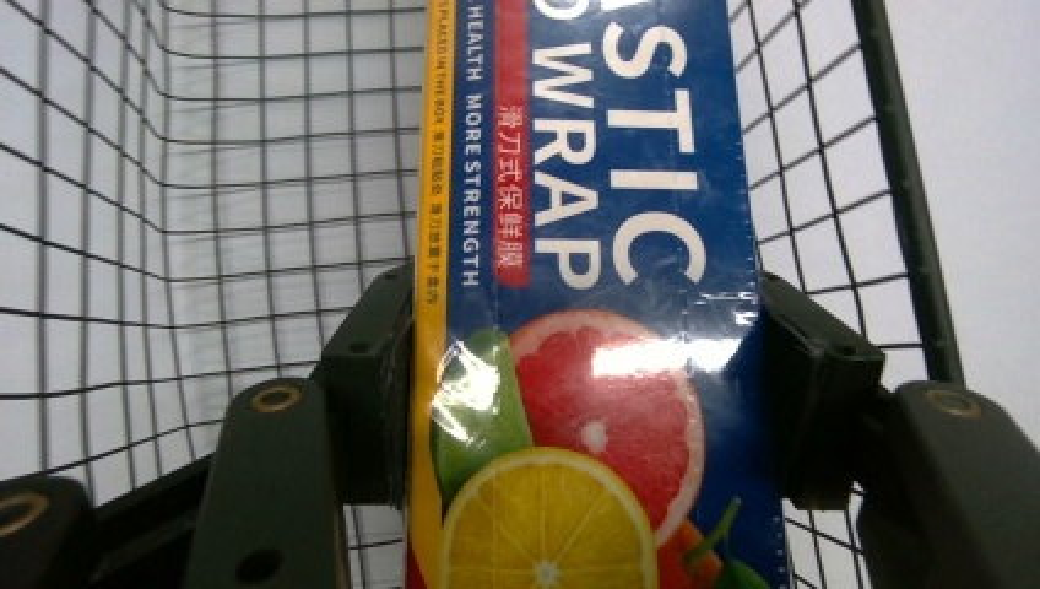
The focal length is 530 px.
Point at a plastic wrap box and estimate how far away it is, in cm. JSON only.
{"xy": [589, 307], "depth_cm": 8.1}
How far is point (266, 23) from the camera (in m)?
0.167
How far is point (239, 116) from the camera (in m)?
0.163
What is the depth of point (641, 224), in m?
0.084
